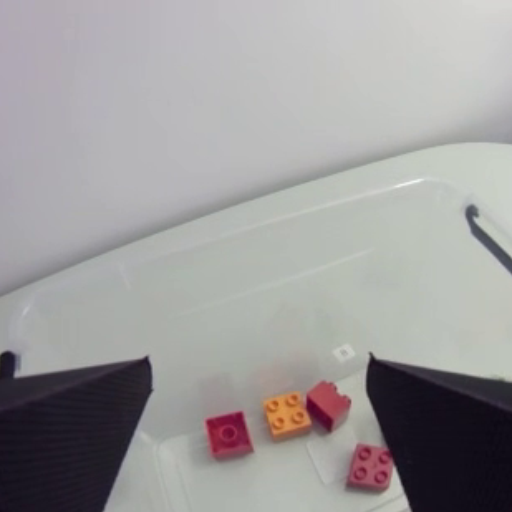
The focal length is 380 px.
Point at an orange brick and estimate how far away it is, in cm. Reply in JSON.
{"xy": [285, 413], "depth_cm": 28.3}
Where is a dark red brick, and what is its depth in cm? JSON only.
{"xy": [327, 406], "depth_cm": 27.4}
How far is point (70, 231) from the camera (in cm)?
44.8
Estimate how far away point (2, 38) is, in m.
0.26
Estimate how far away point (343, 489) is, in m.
0.25
